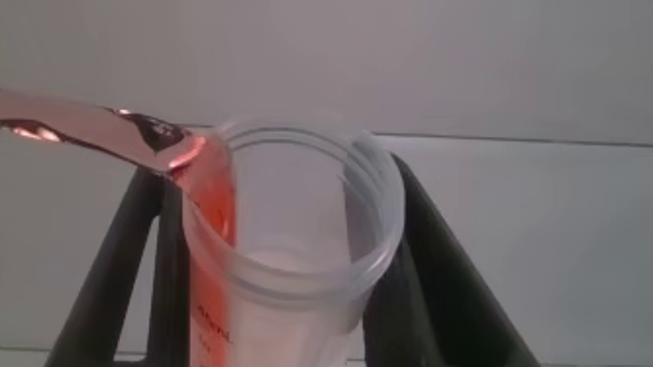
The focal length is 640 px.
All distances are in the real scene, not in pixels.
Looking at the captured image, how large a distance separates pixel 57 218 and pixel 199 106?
32.0cm

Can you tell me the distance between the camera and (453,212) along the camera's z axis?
1.229 meters

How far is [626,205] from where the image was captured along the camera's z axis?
4.345 feet

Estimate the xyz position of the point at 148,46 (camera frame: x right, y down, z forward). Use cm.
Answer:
(-32.3, -24.9, 111.9)

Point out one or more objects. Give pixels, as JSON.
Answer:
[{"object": "tube", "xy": [269, 303]}]

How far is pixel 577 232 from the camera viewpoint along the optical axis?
1283 millimetres

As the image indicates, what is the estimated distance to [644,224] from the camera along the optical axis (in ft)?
4.341

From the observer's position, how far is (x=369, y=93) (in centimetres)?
122.7

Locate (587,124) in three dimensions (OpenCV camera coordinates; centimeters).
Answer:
(49.6, -11.4, 133.9)

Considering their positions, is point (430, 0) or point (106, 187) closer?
point (106, 187)

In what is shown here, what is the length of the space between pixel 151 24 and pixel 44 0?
0.198 meters

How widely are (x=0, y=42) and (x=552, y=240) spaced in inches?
42.22

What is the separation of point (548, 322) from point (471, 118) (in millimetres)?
398

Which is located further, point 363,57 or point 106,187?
point 363,57

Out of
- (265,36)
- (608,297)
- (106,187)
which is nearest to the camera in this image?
(106,187)

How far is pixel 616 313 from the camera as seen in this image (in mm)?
1259

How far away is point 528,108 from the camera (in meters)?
1.310

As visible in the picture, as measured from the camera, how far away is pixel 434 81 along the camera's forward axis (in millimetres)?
1264
